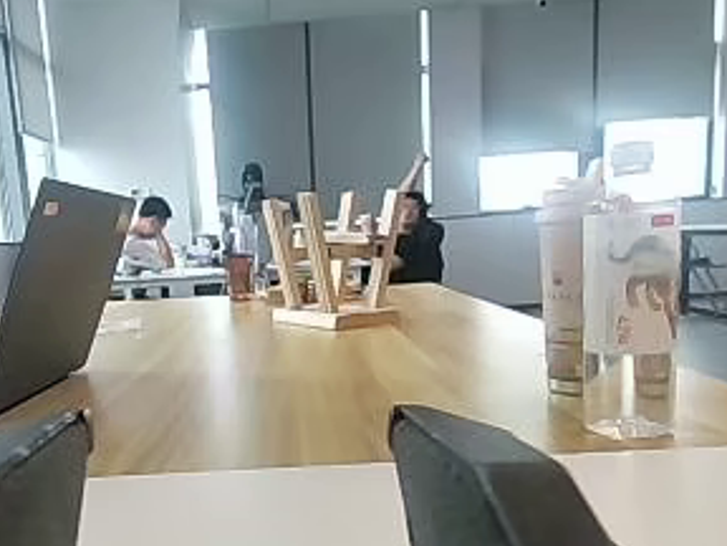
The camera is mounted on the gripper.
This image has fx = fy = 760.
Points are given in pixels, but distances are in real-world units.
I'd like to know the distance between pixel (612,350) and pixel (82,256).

About 57.4 cm, straight-line.

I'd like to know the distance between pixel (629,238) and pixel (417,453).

About 52.7 cm, straight-line.

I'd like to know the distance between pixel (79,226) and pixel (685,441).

About 61.8 cm, straight-line.

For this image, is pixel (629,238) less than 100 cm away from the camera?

yep

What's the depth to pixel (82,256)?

I'd say 86.2 cm.

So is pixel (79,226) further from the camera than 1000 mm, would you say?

nope

